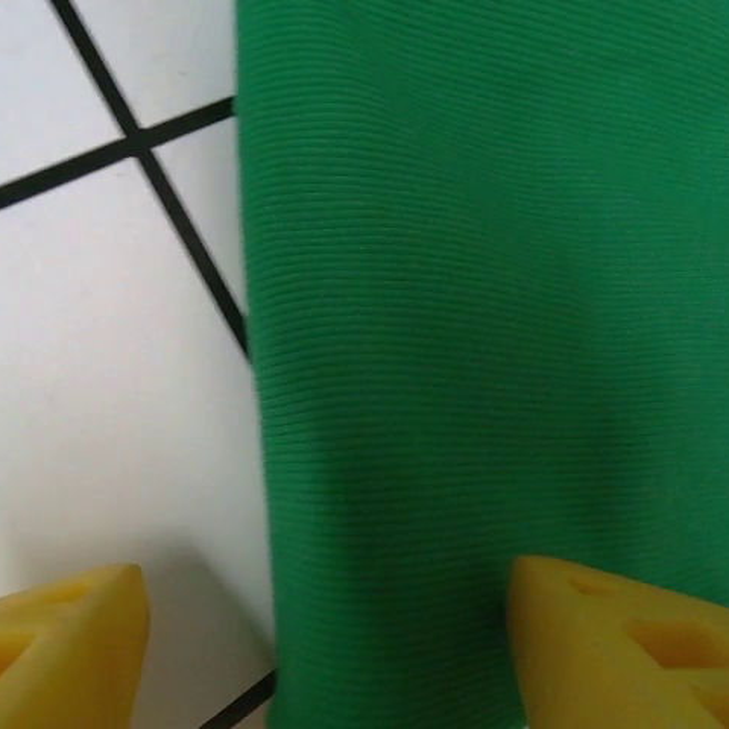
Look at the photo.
### Still short of the green hem at x=511, y=304 after the jaws advance 0.07 m straight ahead?
no

### How far across, left or right, is the green hem at x=511, y=304 from the jaws?
right: 0.035 m

